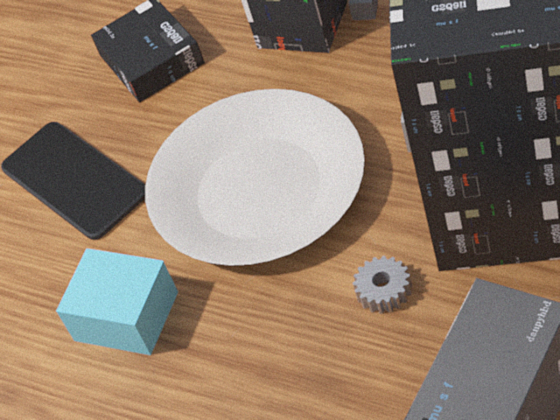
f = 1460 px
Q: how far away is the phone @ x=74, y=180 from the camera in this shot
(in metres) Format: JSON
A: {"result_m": 1.29}
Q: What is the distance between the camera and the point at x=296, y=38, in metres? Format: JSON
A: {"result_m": 1.33}
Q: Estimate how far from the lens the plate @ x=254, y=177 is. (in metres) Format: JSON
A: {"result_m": 1.25}
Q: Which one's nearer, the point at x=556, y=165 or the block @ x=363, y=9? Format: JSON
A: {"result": "point at x=556, y=165"}
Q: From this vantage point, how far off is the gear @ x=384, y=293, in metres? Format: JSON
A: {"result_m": 1.14}
